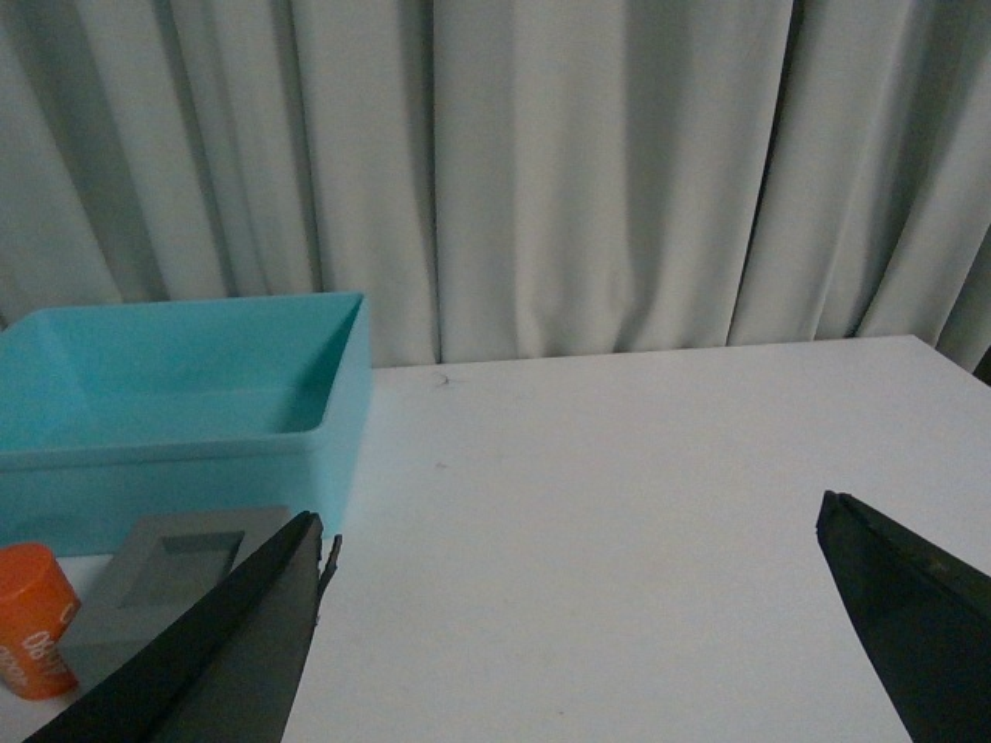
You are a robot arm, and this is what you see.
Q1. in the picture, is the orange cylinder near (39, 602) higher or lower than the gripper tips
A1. Lower

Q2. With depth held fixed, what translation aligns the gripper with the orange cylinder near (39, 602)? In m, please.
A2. Left by 0.255 meters, down by 0.200 meters

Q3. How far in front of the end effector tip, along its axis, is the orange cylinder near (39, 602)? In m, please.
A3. Roughly 0.148 meters

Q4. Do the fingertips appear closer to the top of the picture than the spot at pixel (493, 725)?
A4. Yes

